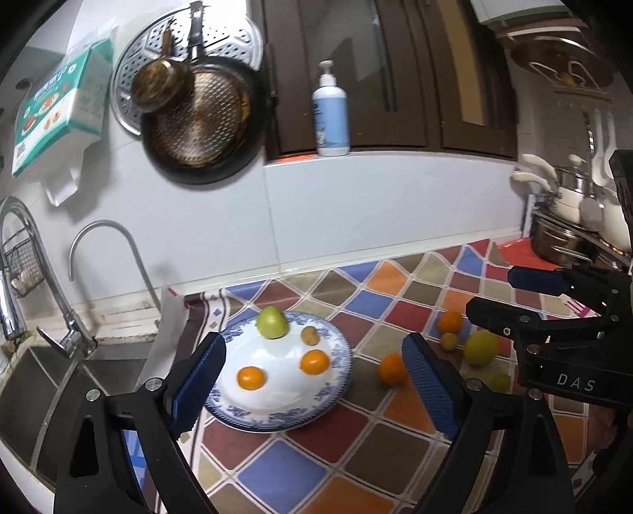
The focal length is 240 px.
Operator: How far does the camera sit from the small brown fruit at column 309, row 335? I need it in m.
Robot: Roughly 0.337 m.
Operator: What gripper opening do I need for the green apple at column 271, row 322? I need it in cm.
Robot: Roughly 4.6 cm.
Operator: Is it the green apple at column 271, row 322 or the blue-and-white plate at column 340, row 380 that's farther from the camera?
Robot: The green apple.
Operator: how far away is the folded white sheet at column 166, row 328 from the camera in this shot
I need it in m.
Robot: Roughly 0.342 m.
